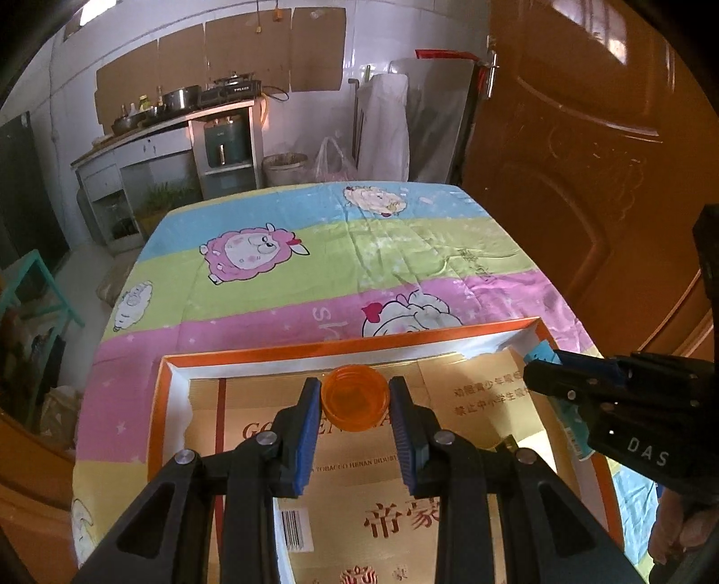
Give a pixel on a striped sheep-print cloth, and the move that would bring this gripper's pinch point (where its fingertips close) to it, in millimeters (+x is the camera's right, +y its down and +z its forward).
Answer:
(360, 252), offset (4, -101, 163)

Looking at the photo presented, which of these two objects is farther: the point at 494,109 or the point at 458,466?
the point at 494,109

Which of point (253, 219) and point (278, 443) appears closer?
point (278, 443)

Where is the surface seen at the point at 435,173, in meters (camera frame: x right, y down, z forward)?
(0.388, -0.689, 1.192)

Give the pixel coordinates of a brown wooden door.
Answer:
[584, 157]

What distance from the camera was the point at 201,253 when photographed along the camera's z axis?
0.29 metres

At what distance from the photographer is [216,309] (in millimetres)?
232

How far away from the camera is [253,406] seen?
17.3 centimetres

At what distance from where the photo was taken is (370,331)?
0.22 metres

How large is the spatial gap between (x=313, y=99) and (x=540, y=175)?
1.52 meters

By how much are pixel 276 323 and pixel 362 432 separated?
11.5 centimetres

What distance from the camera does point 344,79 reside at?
1314mm

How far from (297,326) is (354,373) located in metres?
0.12

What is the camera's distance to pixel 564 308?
0.26 m

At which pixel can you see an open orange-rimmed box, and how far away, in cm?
[351, 345], 17.9 cm

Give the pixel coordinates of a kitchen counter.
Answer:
[148, 135]

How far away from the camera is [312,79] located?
1268mm

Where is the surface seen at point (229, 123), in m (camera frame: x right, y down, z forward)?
(-0.669, -1.003, 1.086)

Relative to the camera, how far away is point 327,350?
0.587 feet

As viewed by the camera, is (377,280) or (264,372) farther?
(377,280)

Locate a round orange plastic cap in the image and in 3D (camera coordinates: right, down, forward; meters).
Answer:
(355,403), at (0.000, 0.038, 0.112)

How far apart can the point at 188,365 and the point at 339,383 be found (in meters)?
0.12
